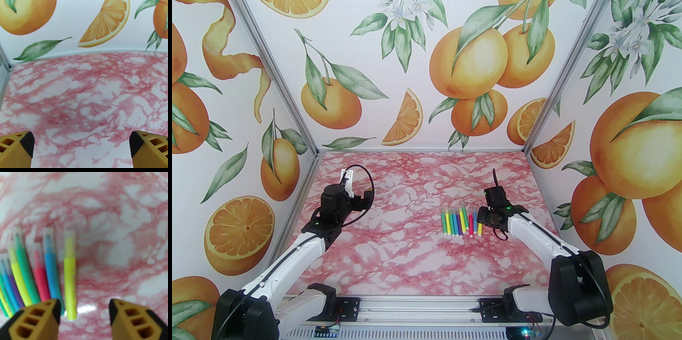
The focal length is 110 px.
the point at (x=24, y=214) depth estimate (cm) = 15.0
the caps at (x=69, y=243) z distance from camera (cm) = 14.9
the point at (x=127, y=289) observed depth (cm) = 15.0
